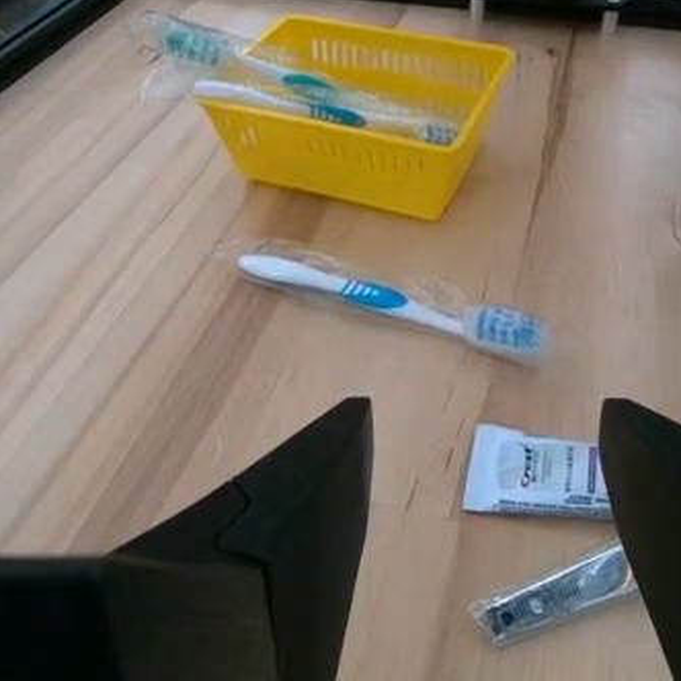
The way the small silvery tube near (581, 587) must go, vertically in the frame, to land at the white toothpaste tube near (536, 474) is up.
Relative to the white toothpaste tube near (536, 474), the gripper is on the left.
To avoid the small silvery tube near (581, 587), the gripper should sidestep left.
